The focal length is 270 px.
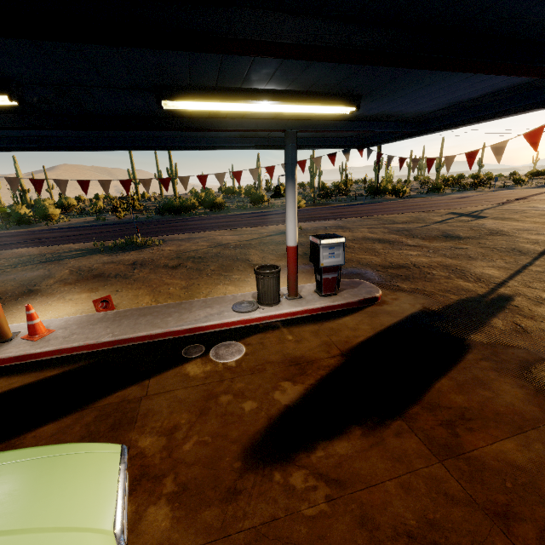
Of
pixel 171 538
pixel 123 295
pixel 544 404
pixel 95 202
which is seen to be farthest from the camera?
pixel 95 202

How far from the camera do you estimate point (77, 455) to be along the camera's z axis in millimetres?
2314

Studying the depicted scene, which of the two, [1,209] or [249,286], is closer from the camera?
[1,209]

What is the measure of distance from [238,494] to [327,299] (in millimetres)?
4719

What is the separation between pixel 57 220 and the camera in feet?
79.0

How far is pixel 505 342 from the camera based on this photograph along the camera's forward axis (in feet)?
17.2

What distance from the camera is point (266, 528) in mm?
2533

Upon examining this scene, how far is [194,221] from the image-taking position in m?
20.8

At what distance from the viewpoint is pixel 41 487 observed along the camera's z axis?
204cm

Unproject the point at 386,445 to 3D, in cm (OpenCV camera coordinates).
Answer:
(137, 208, 327)

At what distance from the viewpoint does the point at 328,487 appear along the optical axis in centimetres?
285

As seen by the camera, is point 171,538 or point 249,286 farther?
point 249,286

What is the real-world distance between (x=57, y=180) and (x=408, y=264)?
10860mm

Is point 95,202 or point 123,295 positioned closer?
point 123,295

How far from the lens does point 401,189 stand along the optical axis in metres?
31.2

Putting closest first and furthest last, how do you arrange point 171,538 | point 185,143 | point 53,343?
point 171,538
point 53,343
point 185,143

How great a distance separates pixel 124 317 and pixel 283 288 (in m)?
4.06

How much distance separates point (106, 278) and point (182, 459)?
793 cm

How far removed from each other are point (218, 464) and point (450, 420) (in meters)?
3.12

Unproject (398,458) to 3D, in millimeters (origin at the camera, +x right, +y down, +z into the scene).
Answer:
(1438, 2130, 3119)

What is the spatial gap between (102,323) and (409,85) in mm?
7275

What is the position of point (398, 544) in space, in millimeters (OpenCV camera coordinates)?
(1100, 2383, 2387)

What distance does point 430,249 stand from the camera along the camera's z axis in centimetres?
1131
